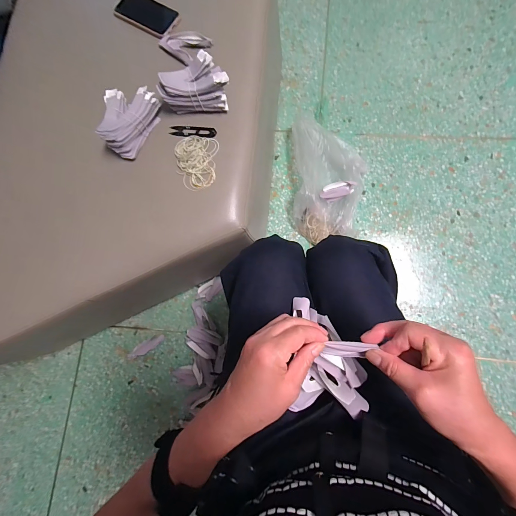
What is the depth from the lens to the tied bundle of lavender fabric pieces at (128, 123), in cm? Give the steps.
Edges: (122, 92), (122, 158)
True size across the line of sight ≈ 13.3 cm
Apparent size = 158 - 92 = 66 px
Focal length ≈ 280 px
Depth = focal length * true size / apparent size = 280 * 13.3 / 66 = 56.4 cm
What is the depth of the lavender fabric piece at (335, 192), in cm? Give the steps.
Edges: (319, 196), (355, 185)
True size across the line of sight ≈ 11.7 cm
Apparent size = sqrt((355 - 319)^2 + (196 - 185)^2) = 38 px
Depth = focal length * true size / apparent size = 280 * 11.7 / 38 = 86.2 cm
